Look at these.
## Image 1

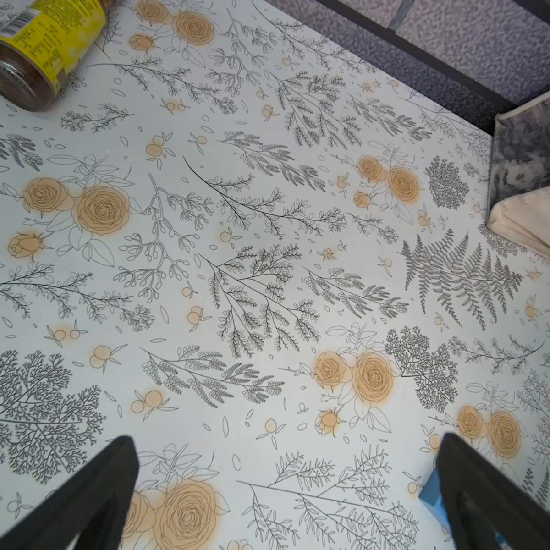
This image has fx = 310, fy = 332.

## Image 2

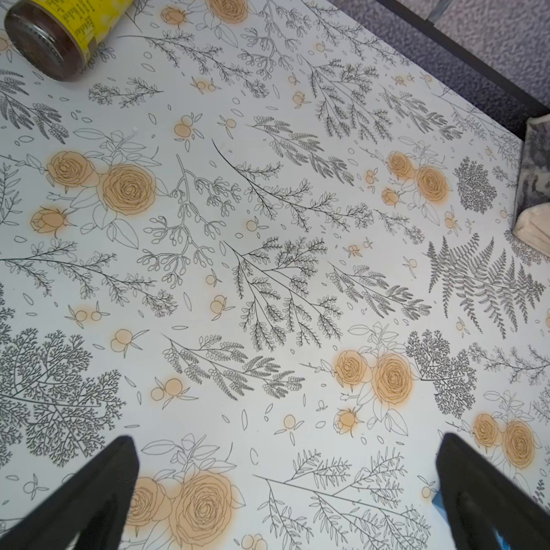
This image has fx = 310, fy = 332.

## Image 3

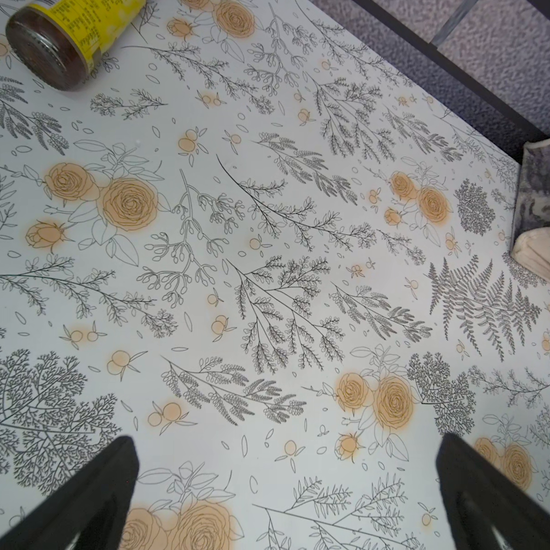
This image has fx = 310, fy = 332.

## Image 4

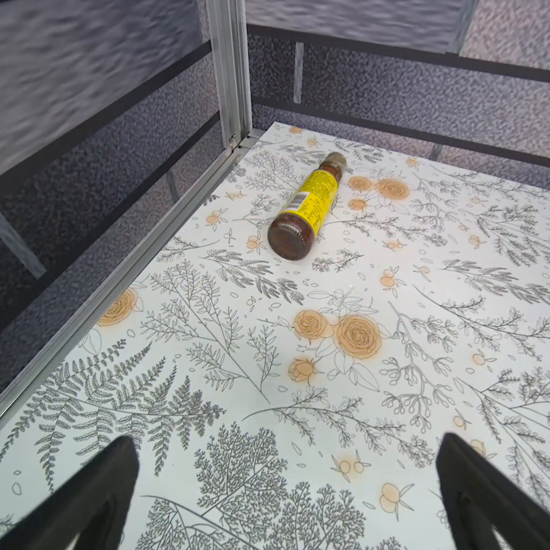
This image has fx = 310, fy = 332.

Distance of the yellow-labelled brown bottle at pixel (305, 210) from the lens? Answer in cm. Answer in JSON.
{"result_cm": 28.8}
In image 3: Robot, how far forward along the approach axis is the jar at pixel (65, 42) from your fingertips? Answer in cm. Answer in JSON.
{"result_cm": 17.7}
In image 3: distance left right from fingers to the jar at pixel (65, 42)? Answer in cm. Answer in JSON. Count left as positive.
{"left_cm": 13.9}
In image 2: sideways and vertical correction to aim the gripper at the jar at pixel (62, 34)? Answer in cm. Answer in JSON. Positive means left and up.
{"left_cm": 14.6, "up_cm": 12.8}
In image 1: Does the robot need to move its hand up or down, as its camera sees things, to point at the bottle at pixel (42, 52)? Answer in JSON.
{"result": "up"}
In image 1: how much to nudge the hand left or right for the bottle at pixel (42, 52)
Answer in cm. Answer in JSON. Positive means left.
{"left_cm": 17.1}
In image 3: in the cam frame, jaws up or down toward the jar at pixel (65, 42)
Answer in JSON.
{"result": "up"}
